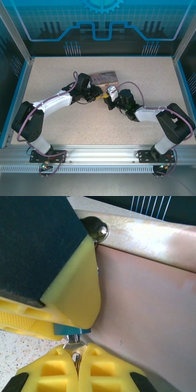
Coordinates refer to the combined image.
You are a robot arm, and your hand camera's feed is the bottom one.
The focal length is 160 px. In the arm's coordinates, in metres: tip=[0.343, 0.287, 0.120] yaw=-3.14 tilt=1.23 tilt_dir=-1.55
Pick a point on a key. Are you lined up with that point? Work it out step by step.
Key: at (74, 344)
Going straight down, the gripper lands at: (78, 355)
Offset right in the picture ≈ -0.002 m
Offset up in the picture ≈ 0.003 m
Picture right, in the arm's axes = (cos(yaw), sin(yaw)) = (cos(-3.14), sin(-3.14)) = (-1.000, -0.002)
Picture up, in the arm's axes = (-sin(yaw), cos(yaw)) = (0.002, -1.000)
Move = offset right × picture right + offset up × picture up = -0.002 × (-1.000, -0.002) + 0.003 × (0.002, -1.000) = (0.002, -0.003) m
Target = tip + move = (0.343, 0.287) + (0.002, -0.003) = (0.345, 0.284) m
Distance to move = √(0.002² + (-0.003)²) = 0.004 m
Lined up (within 0.02 m)? 0.004 < 0.02, so yes
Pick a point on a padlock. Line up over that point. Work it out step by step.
Padlock: at (67, 329)
Going straight down, the gripper lands at: (78, 355)
Offset right in the picture ≈ -0.005 m
Offset up in the picture ≈ 0.005 m
Picture right, in the arm's axes = (cos(yaw), sin(yaw)) = (cos(-3.14), sin(-3.14)) = (-1.000, -0.002)
Picture up, in the arm's axes = (-sin(yaw), cos(yaw)) = (0.002, -1.000)
Move = offset right × picture right + offset up × picture up = -0.005 × (-1.000, -0.002) + 0.005 × (0.002, -1.000) = (0.005, -0.005) m
Target = tip + move = (0.343, 0.287) + (0.005, -0.005) = (0.348, 0.282) m
Distance to move = √(0.005² + (-0.005)²) = 0.007 m
Lined up to begin with (within 0.02 m)? 0.007 < 0.02, so yes
